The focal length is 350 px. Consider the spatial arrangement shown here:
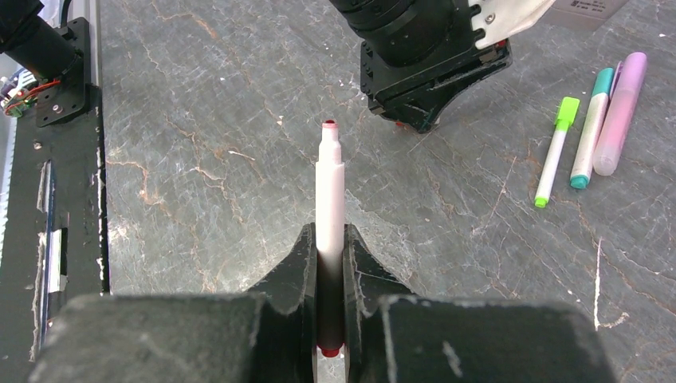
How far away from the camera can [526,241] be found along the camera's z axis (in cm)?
27.0

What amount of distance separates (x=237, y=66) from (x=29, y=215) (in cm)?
29.0

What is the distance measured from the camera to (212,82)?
417 mm

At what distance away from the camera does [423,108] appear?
28.6cm

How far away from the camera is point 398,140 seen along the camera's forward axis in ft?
1.086

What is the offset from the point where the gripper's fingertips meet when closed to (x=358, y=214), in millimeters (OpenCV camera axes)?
(21, 2, 159)

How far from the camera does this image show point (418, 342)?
0.032m

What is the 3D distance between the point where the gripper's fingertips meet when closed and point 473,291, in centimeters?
16.6

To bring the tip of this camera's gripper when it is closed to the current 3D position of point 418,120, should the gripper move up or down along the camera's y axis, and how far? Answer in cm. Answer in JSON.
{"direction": "up", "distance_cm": 8.0}

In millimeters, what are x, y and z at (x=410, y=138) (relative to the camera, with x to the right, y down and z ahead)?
(71, -52, 330)

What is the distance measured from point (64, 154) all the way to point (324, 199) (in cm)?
44.9

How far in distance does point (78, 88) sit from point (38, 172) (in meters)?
0.122

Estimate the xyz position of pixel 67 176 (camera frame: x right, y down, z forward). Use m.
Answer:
(-0.314, -0.019, 0.398)

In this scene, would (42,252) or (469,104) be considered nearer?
(469,104)

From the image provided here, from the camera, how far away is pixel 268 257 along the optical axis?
309mm

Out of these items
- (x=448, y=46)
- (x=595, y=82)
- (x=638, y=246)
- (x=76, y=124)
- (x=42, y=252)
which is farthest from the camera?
(x=76, y=124)

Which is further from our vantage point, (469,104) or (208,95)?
(208,95)

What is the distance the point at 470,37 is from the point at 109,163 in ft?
1.302

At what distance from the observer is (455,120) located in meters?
0.328

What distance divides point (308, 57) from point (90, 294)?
0.336 meters

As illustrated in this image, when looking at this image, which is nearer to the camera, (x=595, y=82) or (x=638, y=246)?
(x=638, y=246)

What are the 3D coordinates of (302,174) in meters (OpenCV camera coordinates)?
(-0.033, -0.018, 0.337)

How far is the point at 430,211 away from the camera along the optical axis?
0.296 metres

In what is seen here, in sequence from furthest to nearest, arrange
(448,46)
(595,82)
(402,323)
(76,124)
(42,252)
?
(76,124) → (42,252) → (595,82) → (448,46) → (402,323)

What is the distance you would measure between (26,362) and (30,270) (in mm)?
92

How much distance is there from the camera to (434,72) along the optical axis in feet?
0.721

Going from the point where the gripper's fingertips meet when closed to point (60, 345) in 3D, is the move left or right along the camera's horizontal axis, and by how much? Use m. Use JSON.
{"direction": "left", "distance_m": 0.025}
